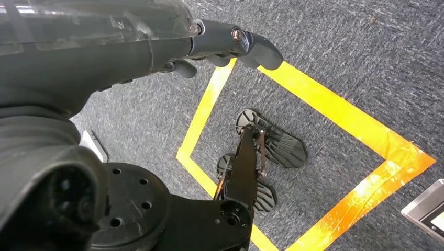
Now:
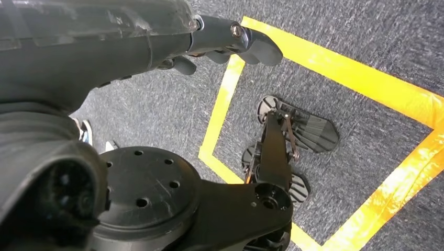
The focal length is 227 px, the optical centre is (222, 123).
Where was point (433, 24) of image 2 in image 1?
[395, 69]
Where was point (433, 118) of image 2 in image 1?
[386, 150]
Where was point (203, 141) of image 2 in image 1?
[182, 143]
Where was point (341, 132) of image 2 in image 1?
[309, 152]
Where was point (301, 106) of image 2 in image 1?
[277, 123]
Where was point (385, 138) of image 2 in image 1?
[346, 162]
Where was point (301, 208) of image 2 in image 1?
[267, 217]
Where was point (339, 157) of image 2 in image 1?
[305, 174]
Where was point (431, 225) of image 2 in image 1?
[375, 242]
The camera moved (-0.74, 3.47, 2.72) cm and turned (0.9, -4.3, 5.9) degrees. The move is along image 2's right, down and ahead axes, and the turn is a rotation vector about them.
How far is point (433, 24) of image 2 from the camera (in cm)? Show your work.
Same point in image 1: (395, 69)
Lens distortion: small
Without the rotation = (395, 69) rotated by (-0.9, 4.3, -5.9) degrees = (416, 50)
Parallax in y = 50 - 24 = 26 px
Pixels from centre = 50 - 123 = -73 px
Depth = (focal length * move down - pixels from centre * move ahead) / parallax = (227 * 3.47 - (-73) * 2.72) / 26 = (787.69 - (-198.56)) / 26 = 986.25 / 26 = 37.9 cm
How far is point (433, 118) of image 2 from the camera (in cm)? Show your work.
Same point in image 1: (386, 150)
Lens distortion: small
Without the rotation = (386, 150) rotated by (-0.9, 4.3, -5.9) degrees = (416, 136)
Parallax in y = 136 - 118 = 18 px
Pixels from centre = 136 - 123 = 13 px
Depth = (focal length * move down - pixels from centre * move ahead) / parallax = (227 * 3.47 - 13 * 2.72) / 18 = (787.69 - 35.36) / 18 = 752.33 / 18 = 41.8 cm
